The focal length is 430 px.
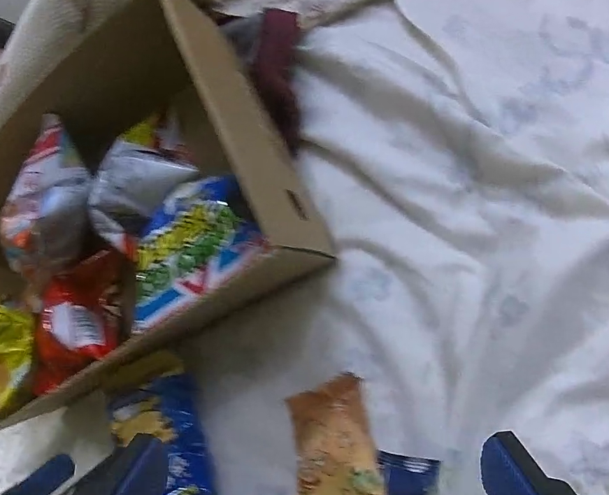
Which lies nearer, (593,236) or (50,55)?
(593,236)

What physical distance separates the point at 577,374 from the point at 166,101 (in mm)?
322

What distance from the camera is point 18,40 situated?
1.317 ft

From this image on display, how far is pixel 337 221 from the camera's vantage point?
0.836 ft

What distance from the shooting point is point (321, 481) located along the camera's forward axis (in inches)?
6.95

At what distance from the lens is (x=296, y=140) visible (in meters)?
0.29

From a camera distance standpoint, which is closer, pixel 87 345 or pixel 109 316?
pixel 87 345

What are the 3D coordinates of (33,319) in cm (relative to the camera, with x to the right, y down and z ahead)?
(-21.2, 4.7, 28.5)

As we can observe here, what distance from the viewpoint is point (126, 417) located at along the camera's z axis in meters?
0.24

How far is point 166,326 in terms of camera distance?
18.8 centimetres

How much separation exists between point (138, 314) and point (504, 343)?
0.19 m

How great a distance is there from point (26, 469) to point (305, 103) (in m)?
0.40

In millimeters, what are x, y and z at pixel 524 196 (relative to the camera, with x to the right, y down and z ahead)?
(107, -29, 191)

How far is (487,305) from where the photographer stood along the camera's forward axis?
0.596ft

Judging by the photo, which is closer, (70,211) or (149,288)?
(149,288)

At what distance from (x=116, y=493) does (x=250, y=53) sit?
0.28 metres

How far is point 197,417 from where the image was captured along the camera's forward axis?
24.3 cm

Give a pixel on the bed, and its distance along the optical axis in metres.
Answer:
(586,205), 0.164 metres
